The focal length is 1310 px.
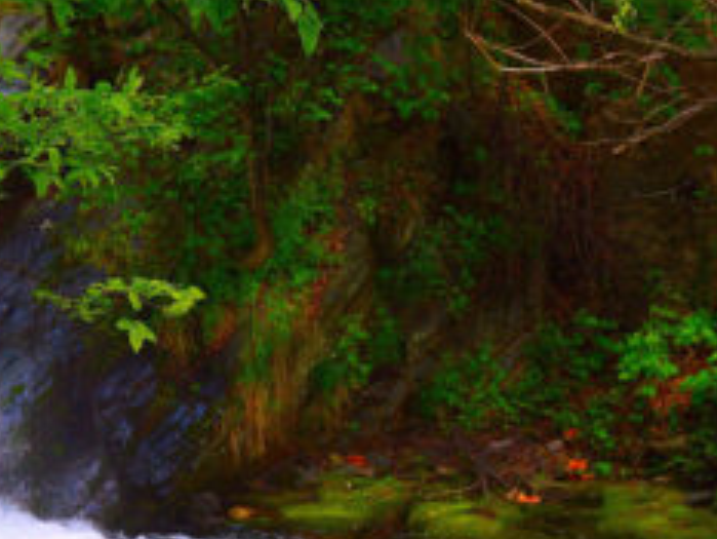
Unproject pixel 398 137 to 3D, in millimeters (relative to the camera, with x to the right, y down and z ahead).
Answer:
(354, -1175, 11704)

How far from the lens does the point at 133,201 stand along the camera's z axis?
10431 mm

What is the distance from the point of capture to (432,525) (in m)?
9.71

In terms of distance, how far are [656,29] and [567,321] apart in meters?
3.13

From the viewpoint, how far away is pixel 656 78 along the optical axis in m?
11.8

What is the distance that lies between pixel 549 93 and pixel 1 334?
16.9 feet

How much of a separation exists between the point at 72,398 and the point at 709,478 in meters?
5.00

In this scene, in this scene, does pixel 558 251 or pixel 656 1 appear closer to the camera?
pixel 656 1

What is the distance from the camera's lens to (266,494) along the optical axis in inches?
408

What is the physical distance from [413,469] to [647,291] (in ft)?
9.50

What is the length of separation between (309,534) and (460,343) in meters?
2.90

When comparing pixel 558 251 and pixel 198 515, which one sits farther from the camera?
pixel 558 251

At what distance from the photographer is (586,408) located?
37.2 feet

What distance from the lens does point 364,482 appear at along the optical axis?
1046cm

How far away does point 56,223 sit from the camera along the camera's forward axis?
10.7 meters

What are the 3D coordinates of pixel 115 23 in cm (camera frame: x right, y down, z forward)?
(-197, -199, 1060)

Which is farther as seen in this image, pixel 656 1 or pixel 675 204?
pixel 675 204

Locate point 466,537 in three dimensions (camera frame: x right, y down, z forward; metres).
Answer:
(0.78, 1.94, 9.50)

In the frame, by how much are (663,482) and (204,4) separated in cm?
843

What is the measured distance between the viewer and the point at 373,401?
11.5 metres

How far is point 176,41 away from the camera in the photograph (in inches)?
410
